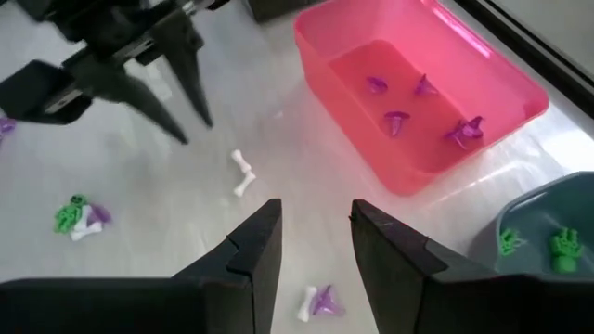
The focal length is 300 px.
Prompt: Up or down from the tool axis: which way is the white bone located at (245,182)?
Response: down

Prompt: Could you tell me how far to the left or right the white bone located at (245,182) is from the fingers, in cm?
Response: left 5.5

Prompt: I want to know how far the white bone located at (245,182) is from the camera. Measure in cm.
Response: 26.8

